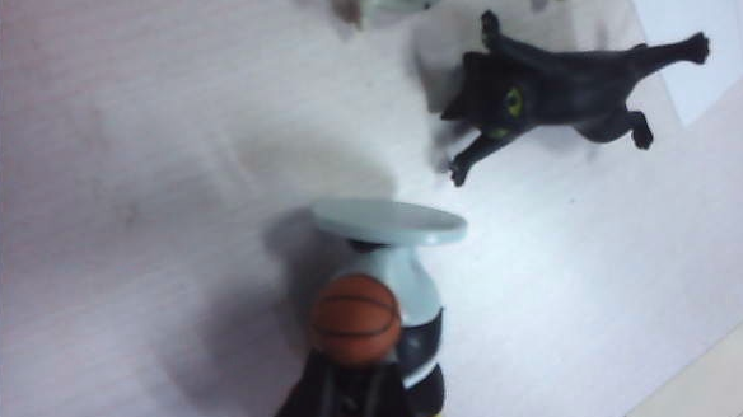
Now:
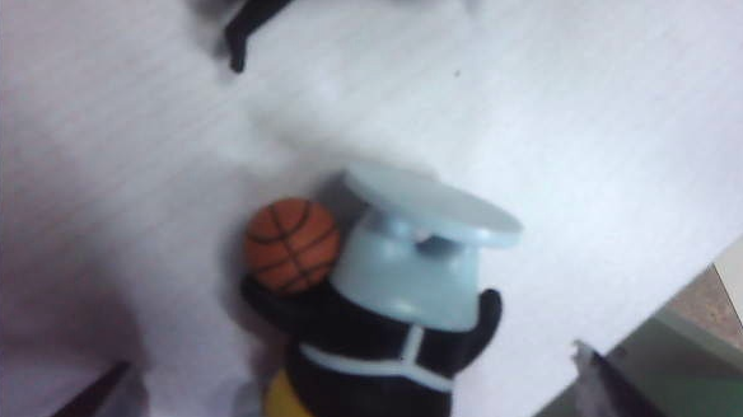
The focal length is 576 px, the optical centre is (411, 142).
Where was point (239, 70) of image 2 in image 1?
[459, 184]
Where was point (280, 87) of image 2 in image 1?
[468, 196]
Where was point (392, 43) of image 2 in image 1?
[539, 176]
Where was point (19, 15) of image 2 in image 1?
[335, 129]
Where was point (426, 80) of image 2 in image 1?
[553, 203]
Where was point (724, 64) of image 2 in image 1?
[729, 217]
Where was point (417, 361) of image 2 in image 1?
moved
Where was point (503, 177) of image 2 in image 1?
[583, 277]
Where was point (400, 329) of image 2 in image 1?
moved
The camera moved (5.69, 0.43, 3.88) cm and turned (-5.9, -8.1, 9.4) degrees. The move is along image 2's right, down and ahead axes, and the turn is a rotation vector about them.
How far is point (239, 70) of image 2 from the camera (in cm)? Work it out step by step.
Match in image 1: (459, 184)
Lens distortion: small
With the camera's turn undone = (459, 184) rotated by (5.9, 8.1, -9.4) degrees = (544, 110)
Disparity in x = 544 - 239 = 305 px
Pixels from centre = 544 - 411 = 133 px
Depth = (focal length × move right - pixels from centre × move ahead) / disparity = (576 × 5.69 - 133 × 3.88) / 305 = (3277.44 - 516.04) / 305 = 2761.4 / 305 = 9.1 cm
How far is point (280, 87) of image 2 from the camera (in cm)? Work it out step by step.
Match in image 1: (468, 196)
Lens distortion: small
With the camera's turn undone = (468, 196) rotated by (5.9, 8.1, -9.4) degrees = (555, 120)
Disparity in x = 555 - 280 = 275 px
Pixels from centre = 555 - 411 = 144 px
Depth = (focal length × move right - pixels from centre × move ahead) / disparity = (576 × 5.69 - 144 × 3.88) / 275 = (3277.44 - 558.72) / 275 = 2718.72 / 275 = 9.9 cm
